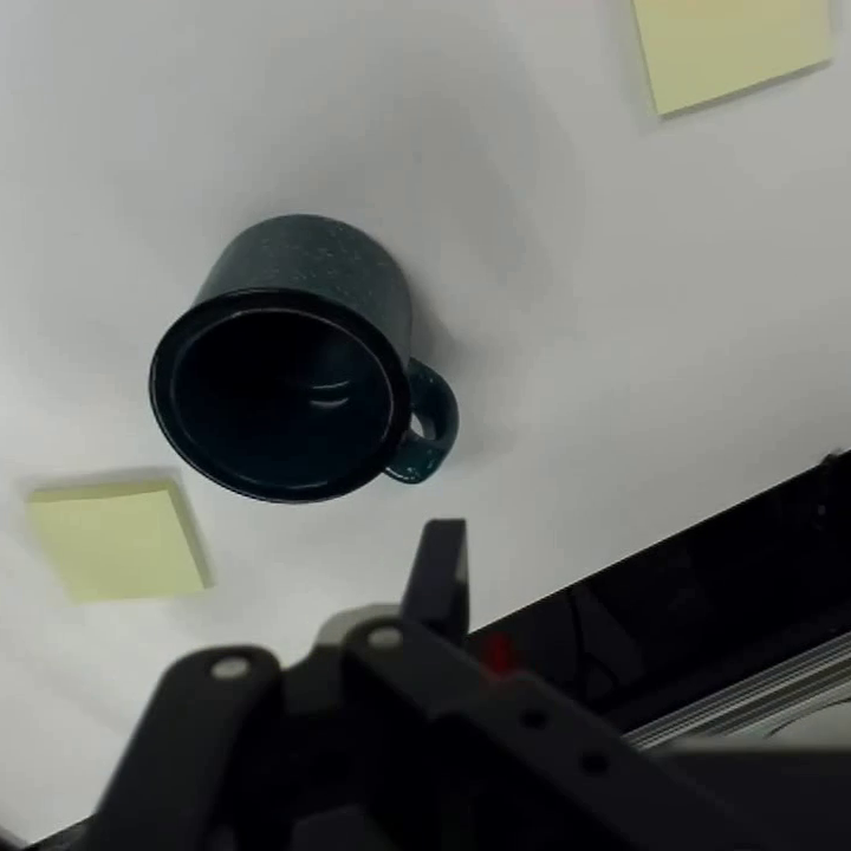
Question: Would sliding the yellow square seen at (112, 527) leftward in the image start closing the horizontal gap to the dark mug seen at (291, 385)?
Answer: no

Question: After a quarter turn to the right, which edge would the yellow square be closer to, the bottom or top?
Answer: top

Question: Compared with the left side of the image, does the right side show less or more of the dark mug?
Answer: less

